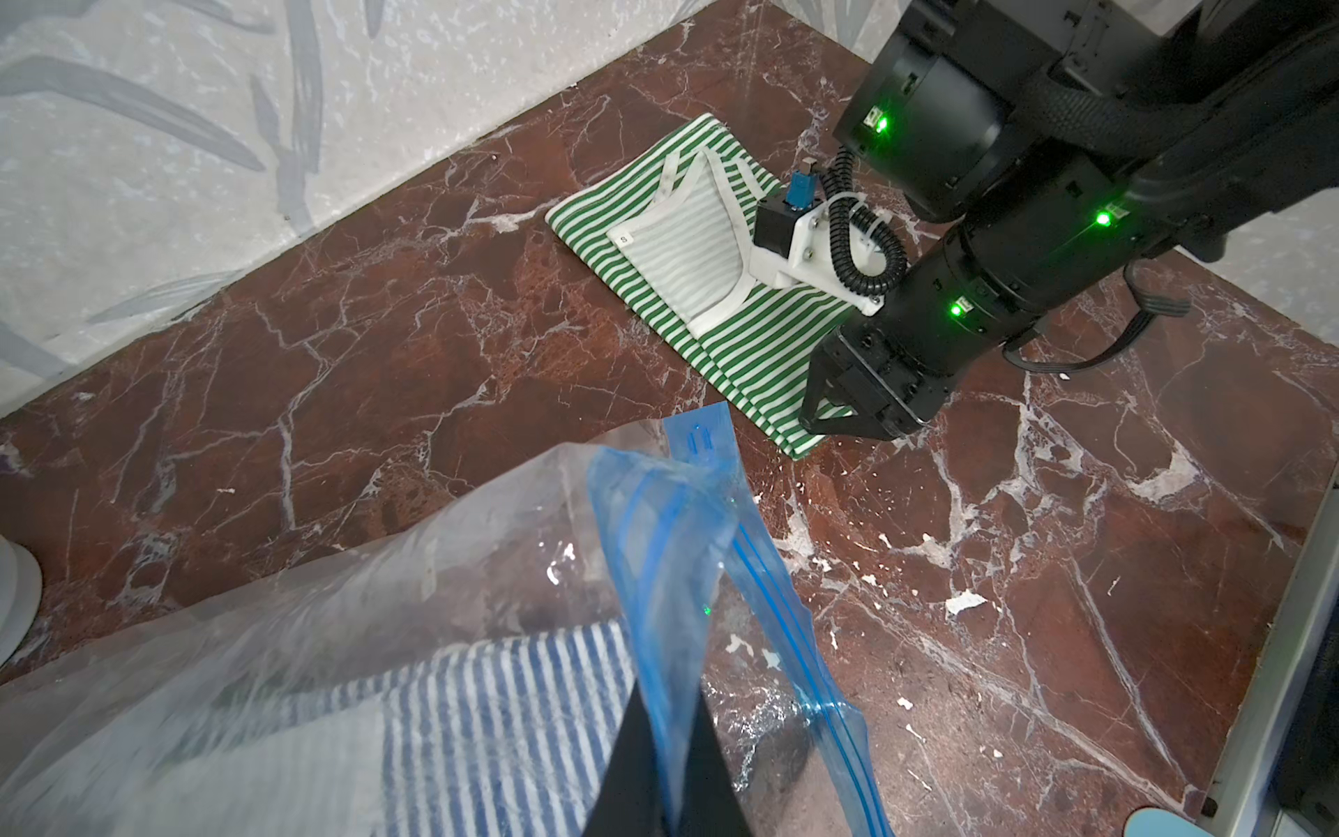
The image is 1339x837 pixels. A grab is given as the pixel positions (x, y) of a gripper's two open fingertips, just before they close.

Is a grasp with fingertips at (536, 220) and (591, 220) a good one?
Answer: Yes

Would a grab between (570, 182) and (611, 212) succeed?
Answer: No

